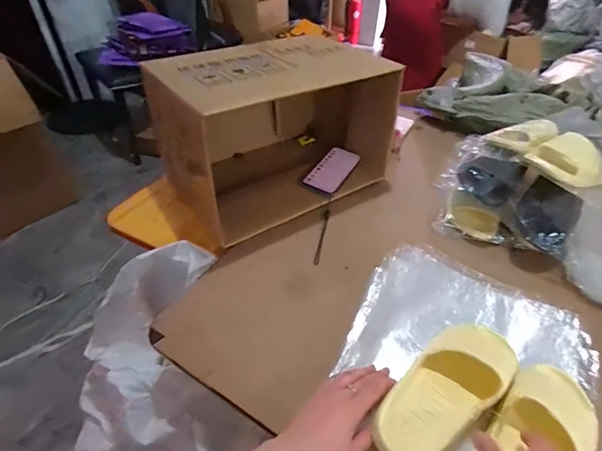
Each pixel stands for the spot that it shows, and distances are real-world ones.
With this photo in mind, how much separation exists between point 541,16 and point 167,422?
8.614 ft

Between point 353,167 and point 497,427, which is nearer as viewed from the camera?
point 497,427

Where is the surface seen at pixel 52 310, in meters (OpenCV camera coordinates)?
(-0.922, 0.319, 1.429)

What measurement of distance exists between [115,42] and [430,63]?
5.681ft

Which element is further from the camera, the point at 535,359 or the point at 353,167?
the point at 353,167

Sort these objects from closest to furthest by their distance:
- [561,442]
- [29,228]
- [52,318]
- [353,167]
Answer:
[561,442], [353,167], [52,318], [29,228]

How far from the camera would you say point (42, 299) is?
1.48m

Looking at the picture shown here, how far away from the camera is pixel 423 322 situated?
22.12 inches

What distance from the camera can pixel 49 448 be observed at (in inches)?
42.84

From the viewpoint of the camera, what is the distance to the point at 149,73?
0.66 m

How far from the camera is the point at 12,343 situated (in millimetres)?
1330

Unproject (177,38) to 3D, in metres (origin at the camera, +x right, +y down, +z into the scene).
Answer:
(-0.635, -0.977, 1.978)

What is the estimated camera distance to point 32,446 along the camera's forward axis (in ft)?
3.54

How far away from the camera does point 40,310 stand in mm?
1431

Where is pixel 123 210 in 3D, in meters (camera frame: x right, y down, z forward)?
(-0.349, -0.028, 0.756)

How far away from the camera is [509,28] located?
209.1 centimetres

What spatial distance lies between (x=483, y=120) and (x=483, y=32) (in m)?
1.32

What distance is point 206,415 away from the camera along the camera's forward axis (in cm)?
59.1

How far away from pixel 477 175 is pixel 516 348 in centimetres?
32.0

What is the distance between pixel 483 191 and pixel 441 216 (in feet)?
0.34

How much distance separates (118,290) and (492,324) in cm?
63.6

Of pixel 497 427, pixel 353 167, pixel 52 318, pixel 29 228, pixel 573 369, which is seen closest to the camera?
pixel 497 427

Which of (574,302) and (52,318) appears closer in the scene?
(574,302)
